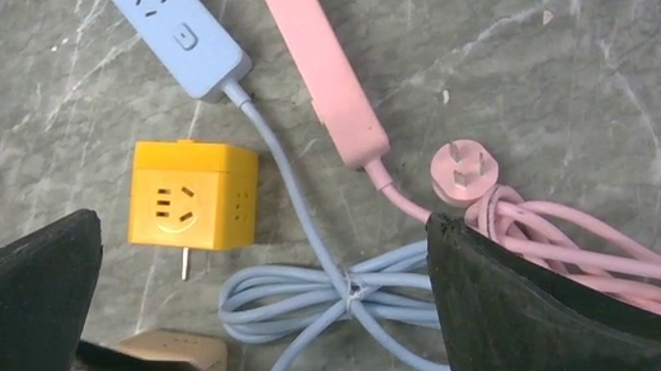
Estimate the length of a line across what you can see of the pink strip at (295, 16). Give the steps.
True span ≈ 2.6 cm
Endpoints: (278, 25), (319, 5)
Span in the image = √((319 − 278)² + (25 − 5)²) = 46 px
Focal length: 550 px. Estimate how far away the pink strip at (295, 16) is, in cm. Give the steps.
Distance = focal length × true span / span in the image = 550 × 2.6 / 46 = 31.1 cm
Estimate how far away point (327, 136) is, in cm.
34.8
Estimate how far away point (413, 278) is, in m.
0.292
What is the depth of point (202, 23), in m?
0.347
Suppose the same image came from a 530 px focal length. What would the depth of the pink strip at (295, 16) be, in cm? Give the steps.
Distance = focal length × true span / span in the image = 530 × 2.6 / 46 = 30.0 cm
